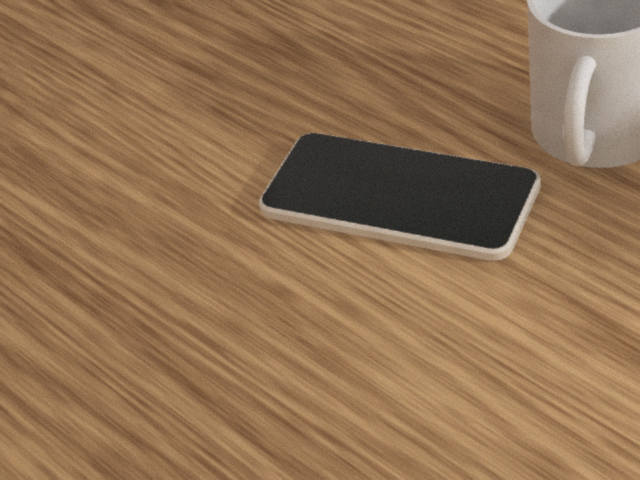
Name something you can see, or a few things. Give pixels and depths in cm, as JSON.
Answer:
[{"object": "mug", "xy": [585, 80], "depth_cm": 74.0}]

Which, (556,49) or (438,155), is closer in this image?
(556,49)

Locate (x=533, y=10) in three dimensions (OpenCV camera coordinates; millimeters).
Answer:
(111, -120, 768)

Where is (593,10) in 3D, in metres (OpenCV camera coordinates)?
(0.152, -0.128, 0.820)

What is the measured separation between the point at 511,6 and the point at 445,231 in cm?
21.8

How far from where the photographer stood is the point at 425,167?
80.7 cm

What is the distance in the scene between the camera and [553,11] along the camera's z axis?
2.661 feet

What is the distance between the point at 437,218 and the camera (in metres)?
0.775

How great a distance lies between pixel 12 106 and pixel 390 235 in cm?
27.7

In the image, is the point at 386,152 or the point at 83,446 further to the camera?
the point at 386,152

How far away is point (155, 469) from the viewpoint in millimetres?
685

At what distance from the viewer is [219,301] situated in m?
0.762

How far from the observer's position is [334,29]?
92.8 centimetres

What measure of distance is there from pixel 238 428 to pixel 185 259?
0.125 metres

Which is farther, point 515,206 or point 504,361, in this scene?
point 515,206

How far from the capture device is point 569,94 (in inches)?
29.12

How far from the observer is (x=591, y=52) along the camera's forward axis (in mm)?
751

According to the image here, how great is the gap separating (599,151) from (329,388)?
0.678 feet
